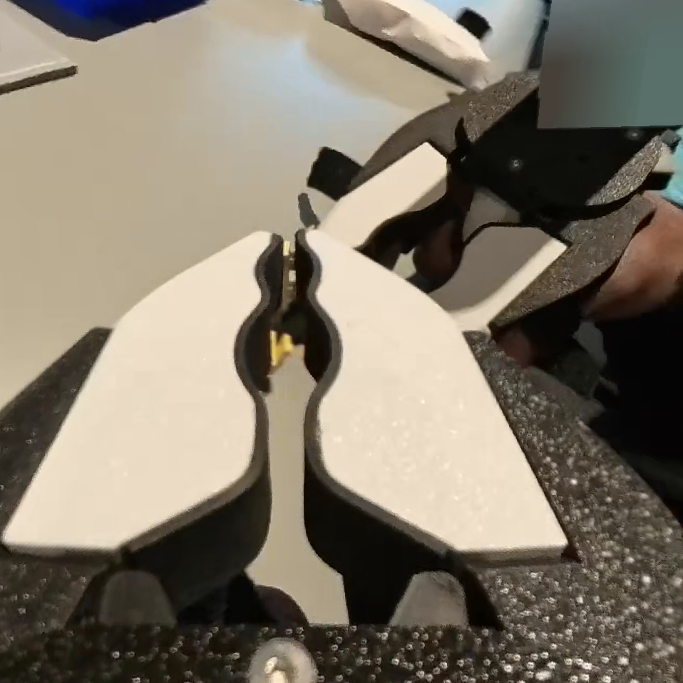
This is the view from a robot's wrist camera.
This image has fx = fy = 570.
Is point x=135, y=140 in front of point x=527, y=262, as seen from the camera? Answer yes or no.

no

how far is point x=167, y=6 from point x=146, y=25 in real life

approx 1.7 inches

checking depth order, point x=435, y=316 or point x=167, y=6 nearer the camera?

Point x=435, y=316 is in front.

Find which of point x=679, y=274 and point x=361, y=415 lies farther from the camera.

Looks like point x=679, y=274.

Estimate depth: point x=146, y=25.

It's roughly 13.6 inches from the lens.

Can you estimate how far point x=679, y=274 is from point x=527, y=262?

They're about 3.7 inches apart.

